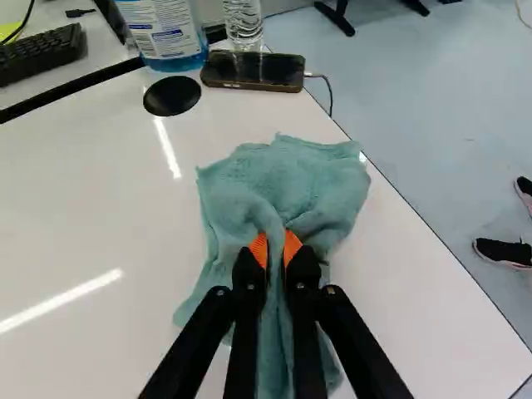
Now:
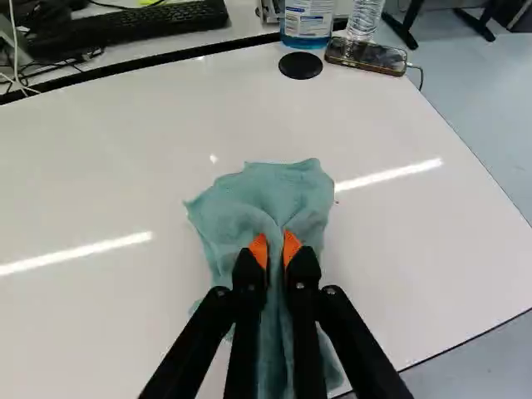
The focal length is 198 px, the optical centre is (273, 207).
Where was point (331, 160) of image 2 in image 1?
[204, 235]
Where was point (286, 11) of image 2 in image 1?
[131, 30]
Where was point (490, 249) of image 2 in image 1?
[423, 335]
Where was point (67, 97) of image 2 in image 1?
out of view
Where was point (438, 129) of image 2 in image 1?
hidden
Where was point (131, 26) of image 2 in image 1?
out of view
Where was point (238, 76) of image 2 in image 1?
[88, 124]
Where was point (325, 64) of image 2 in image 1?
[204, 89]
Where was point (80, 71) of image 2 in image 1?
out of view
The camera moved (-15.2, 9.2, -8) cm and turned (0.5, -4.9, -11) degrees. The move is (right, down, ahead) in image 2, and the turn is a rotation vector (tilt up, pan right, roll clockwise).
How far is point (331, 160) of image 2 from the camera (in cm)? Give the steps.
Match in image 1: (204, 235)
Lens distortion: small
With the camera's turn undone = (204, 235) rotated by (-0.5, 4.9, 11) degrees = (218, 224)
Disparity in x = 218 − 331 = -113 px
Pixels from centre = 218 − 273 = -55 px
Depth = (focal length × move right − pixels from centre × move ahead) / disparity = (198 × (-15.2) − (-55) × (-8)) / (-113) = (-3009.6 − 440) / (-113) = -3449.6 / (-113) = 30.5 cm
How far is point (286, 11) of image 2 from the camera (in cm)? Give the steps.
Match in image 1: (131, 30)
Lens distortion: too large to triangulate
Depth ≈ 37.5 cm
